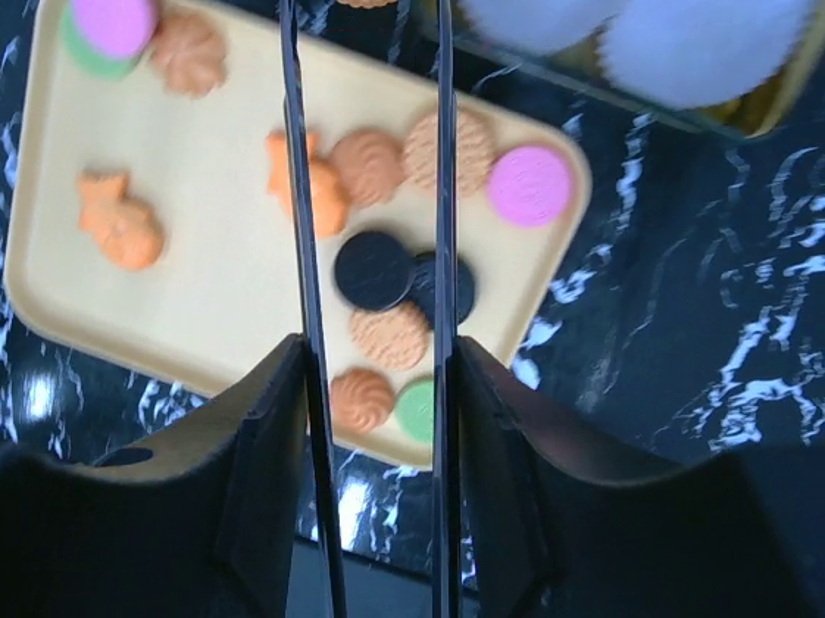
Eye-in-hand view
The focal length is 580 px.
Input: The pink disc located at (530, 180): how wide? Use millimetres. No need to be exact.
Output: 43
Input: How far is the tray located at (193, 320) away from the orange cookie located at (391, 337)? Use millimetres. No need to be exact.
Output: 128
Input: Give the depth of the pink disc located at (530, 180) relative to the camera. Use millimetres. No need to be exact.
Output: 303
